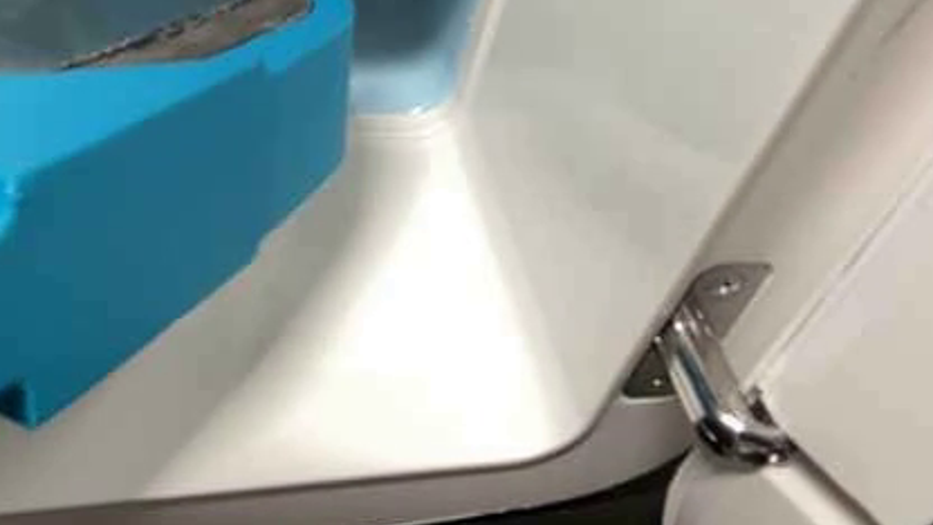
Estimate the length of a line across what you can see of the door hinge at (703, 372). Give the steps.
True span ~ 2.5 cm
Endpoints: (691, 283), (714, 452)
Span in the image = sqrt((714 - 691)**2 + (452 - 283)**2) = 171 px
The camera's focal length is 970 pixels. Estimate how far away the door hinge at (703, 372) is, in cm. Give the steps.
Distance = focal length * true span / span in the image = 970 * 2.5 / 171 = 14.2 cm
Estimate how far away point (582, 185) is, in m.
0.16
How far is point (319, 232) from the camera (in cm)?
18.9
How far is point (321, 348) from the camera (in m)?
0.17
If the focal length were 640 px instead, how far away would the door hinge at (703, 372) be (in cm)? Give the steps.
Distance = focal length * true span / span in the image = 640 * 2.5 / 171 = 9.4 cm
